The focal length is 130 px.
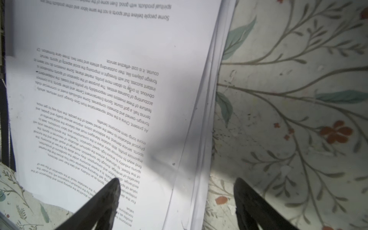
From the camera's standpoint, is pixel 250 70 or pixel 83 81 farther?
pixel 83 81

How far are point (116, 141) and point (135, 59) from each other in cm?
7.5

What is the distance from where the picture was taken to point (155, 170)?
4.82 inches

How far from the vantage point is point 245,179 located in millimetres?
106

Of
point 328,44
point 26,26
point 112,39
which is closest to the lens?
point 328,44

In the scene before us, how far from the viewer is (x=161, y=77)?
10.6 cm

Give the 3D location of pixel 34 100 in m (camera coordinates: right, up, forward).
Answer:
(-0.165, 0.013, 0.149)

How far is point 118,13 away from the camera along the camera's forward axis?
10.8cm

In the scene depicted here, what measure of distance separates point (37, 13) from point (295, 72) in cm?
23.5

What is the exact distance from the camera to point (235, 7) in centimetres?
8.9

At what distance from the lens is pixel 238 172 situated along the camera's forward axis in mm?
106

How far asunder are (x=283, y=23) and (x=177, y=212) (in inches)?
6.51

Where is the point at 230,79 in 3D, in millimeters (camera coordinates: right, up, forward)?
(40, 23, 97)

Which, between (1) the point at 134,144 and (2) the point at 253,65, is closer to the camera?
(2) the point at 253,65

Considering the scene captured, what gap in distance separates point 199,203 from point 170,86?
0.10m

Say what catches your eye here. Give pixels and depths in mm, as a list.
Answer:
- table (260, 103): 94 mm

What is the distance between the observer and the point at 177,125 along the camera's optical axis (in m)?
0.11

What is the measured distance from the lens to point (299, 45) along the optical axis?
0.275 feet
